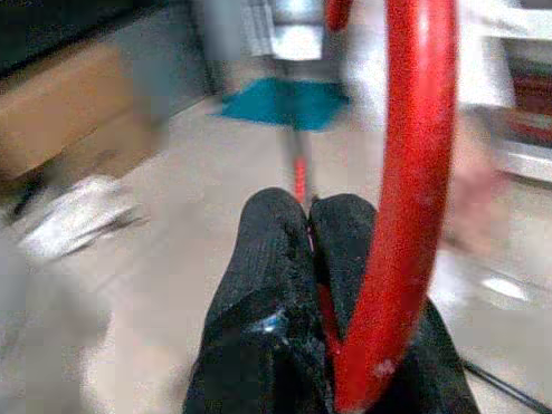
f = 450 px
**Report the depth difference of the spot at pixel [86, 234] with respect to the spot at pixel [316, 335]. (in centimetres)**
120.3 cm

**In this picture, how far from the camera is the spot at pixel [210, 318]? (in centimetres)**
6.4 cm

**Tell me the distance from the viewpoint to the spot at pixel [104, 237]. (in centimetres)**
129.6 cm

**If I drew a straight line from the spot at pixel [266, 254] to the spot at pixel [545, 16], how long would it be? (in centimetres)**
105.7 cm

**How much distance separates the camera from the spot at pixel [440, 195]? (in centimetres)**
5.9 cm

